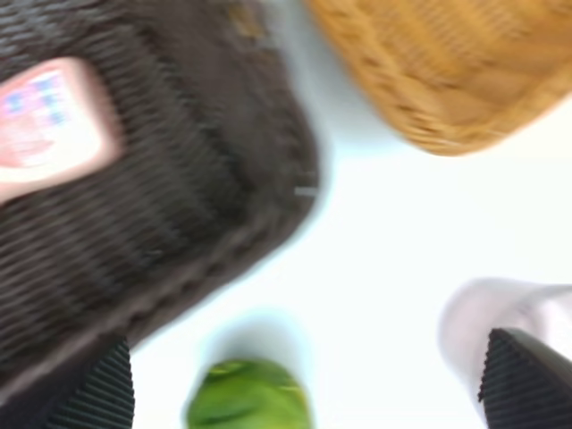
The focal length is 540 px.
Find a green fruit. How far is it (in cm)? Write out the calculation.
Position in the image: (243, 393)
Edge pixels: (197, 394), (304, 394)
Apparent size = 304 - 197 = 107 px
Real size ≈ 4.7 cm
Distance from the camera = focal length × real size / apparent size = 540 × 4.7 / 107 = 23.7 cm
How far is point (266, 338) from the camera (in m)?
0.27
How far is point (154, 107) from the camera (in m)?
0.27
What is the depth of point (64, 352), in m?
0.25
